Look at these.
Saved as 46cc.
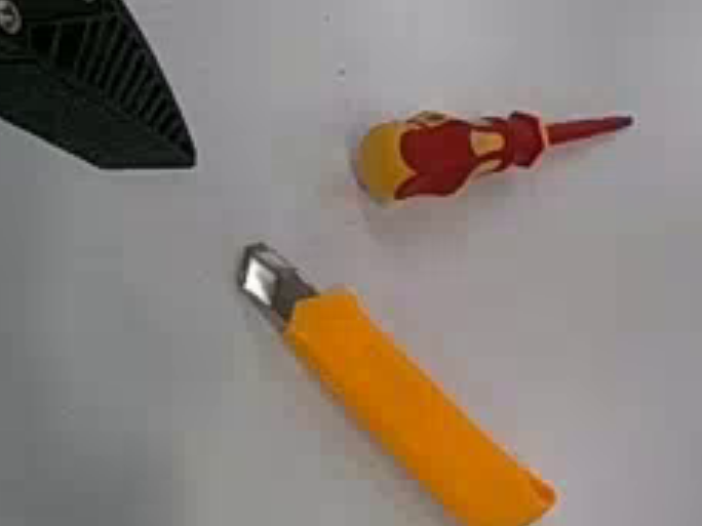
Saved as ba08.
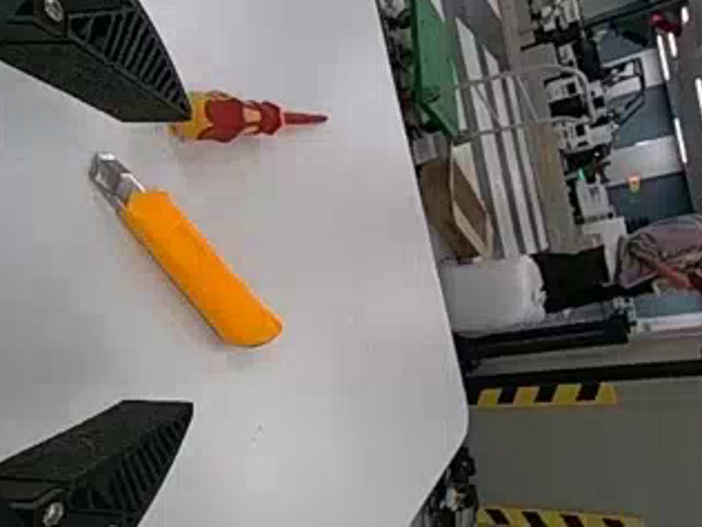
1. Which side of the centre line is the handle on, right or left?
left
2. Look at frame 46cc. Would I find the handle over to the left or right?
right
